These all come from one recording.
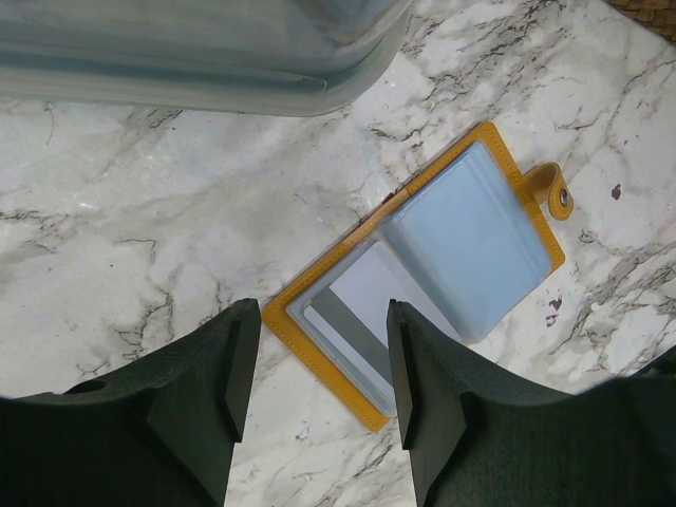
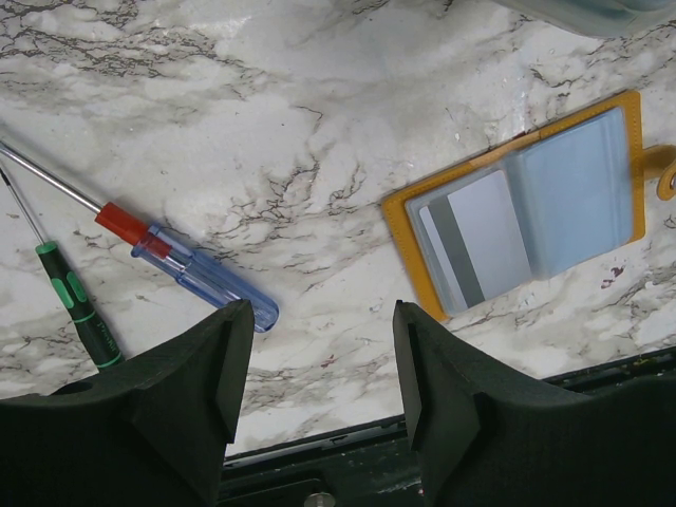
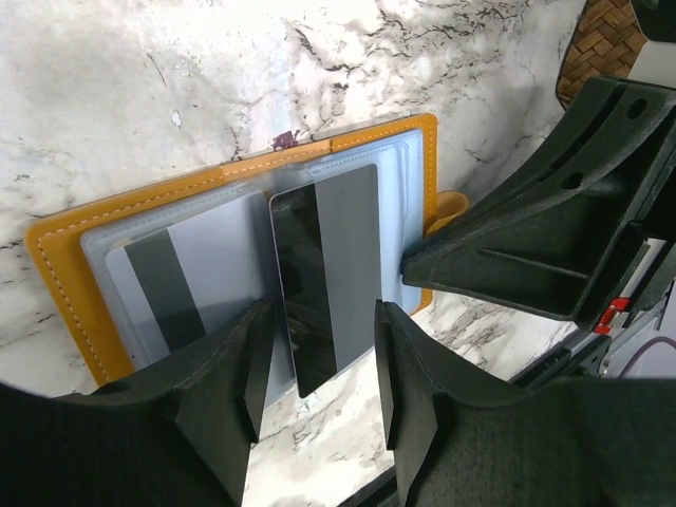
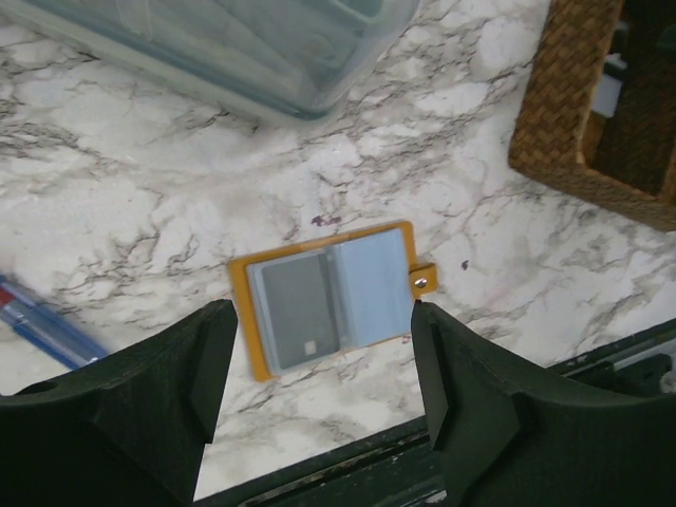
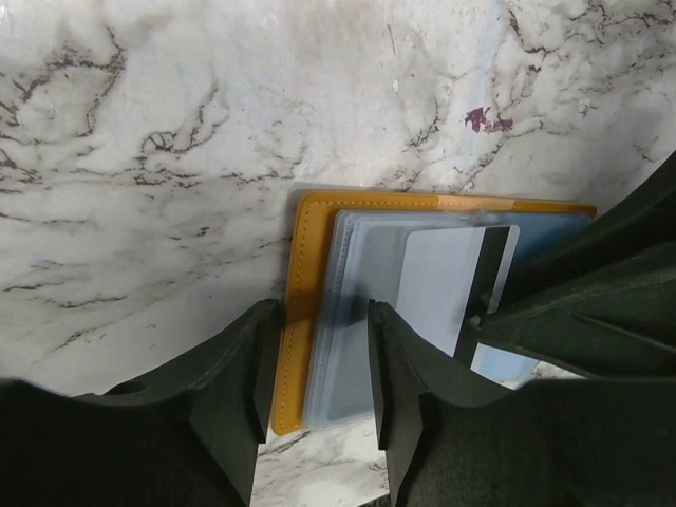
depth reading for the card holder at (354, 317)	157 millimeters.
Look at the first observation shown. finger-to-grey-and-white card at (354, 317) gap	68 millimeters.
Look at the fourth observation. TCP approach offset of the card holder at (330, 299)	112 millimeters.
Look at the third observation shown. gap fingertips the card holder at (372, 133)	77 millimeters.
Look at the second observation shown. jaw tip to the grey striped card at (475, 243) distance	147 millimeters.
